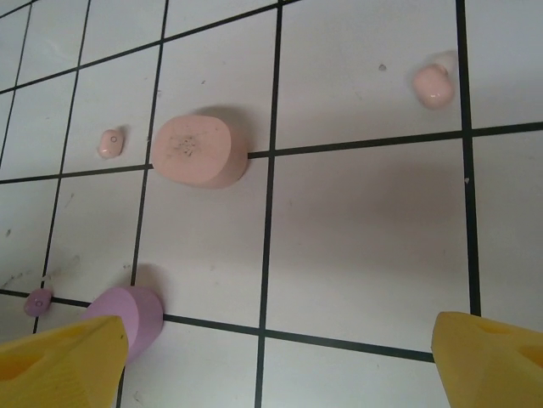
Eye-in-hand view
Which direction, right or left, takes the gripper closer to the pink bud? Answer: right
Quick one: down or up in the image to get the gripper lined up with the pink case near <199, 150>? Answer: up
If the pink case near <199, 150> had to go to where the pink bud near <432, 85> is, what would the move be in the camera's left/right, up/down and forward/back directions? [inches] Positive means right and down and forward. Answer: (4.5, -1.0, -1.3)
